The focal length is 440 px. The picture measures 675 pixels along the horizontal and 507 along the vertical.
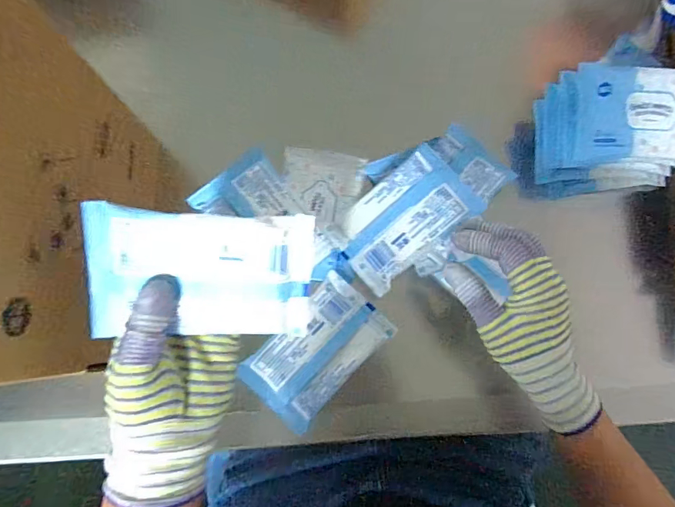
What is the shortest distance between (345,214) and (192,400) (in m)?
0.22

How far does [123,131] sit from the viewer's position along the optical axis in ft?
1.28

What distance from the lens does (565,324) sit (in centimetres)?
31.0

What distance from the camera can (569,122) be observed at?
15.91 inches

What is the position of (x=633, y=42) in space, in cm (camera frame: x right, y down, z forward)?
(37.0, -26.3, 52.6)

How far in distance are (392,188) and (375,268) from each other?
7.7cm

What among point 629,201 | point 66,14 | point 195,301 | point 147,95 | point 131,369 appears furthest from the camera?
point 147,95

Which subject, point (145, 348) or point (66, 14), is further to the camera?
point (66, 14)

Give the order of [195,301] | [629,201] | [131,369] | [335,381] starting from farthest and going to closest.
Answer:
[629,201] > [335,381] > [195,301] > [131,369]

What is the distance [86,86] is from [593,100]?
0.42 meters

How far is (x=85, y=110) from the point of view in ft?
1.15

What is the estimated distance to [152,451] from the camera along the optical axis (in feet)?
0.90

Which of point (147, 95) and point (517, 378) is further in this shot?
point (147, 95)

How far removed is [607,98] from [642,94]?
32 mm

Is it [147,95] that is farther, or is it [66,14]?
[147,95]

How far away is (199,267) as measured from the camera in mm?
287

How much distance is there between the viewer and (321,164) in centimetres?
45.0

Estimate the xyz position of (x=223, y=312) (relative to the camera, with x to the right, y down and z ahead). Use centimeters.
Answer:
(-7.6, 4.1, 30.2)

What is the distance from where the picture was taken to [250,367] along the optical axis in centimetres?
41.3

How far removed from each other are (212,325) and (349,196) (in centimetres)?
19.7

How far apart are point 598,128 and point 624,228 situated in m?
0.24

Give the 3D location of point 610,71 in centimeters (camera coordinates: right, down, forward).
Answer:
(24.8, -16.5, 38.2)

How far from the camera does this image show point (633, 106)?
381mm
